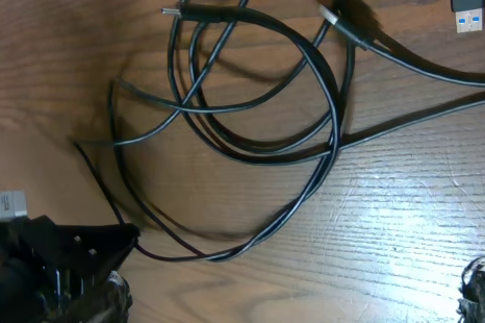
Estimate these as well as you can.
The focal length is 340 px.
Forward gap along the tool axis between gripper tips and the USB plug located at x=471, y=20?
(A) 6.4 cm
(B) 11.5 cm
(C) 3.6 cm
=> B
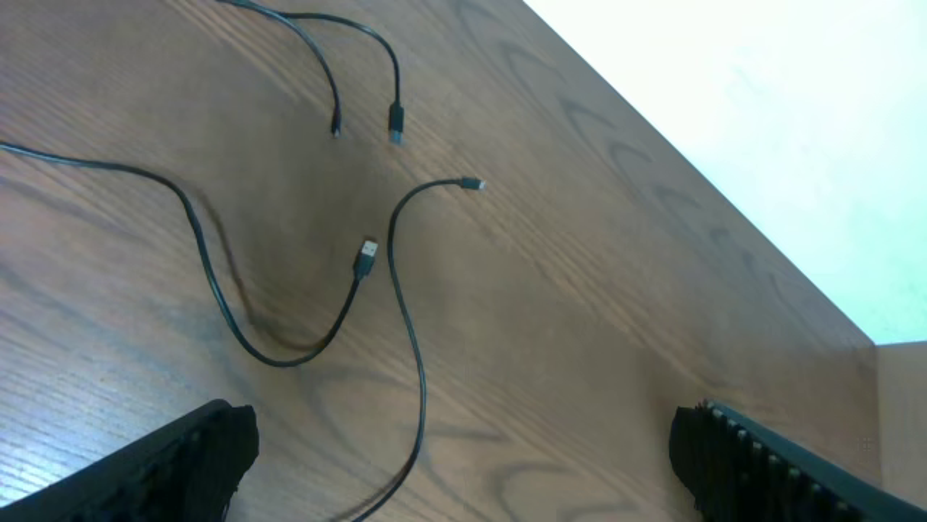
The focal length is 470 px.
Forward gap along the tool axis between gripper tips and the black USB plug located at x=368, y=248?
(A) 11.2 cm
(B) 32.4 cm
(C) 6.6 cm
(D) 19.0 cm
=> B
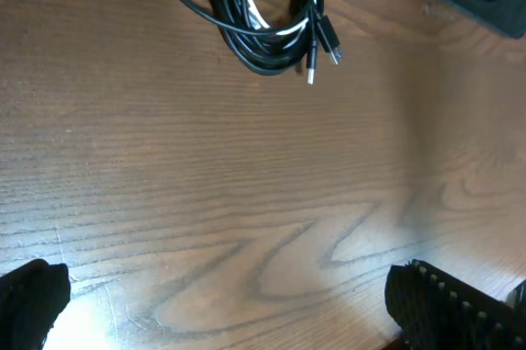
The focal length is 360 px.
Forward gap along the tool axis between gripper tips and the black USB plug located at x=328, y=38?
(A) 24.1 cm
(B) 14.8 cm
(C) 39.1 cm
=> A
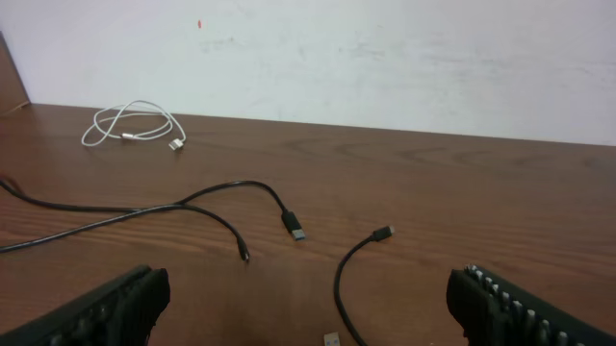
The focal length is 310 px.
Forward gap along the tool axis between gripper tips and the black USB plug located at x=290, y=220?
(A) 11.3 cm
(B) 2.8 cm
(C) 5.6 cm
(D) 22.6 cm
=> D
